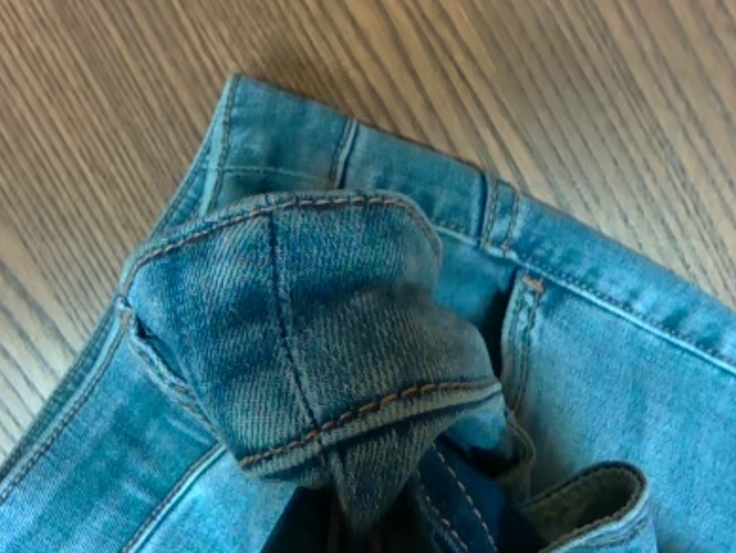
[request] distance from camera to pixel x=322, y=442? Answer in a sentence.
[reply] From the viewpoint of this photo, pixel x=322, y=442 is 8.3 cm away.
[request] Depth check: is pixel x=345, y=445 in front of pixel x=161, y=161 from the camera's point of view?
[reply] yes
[request] What is the true 3D distance from pixel x=345, y=445 to pixel x=161, y=161? Answer in a sentence.
[reply] The segment joining pixel x=345, y=445 and pixel x=161, y=161 has a length of 14.7 cm.
[request] At what distance from the camera does pixel x=508, y=169 appear? Answer in a sentence.
[reply] The distance between the lens and pixel x=508, y=169 is 20.0 cm.
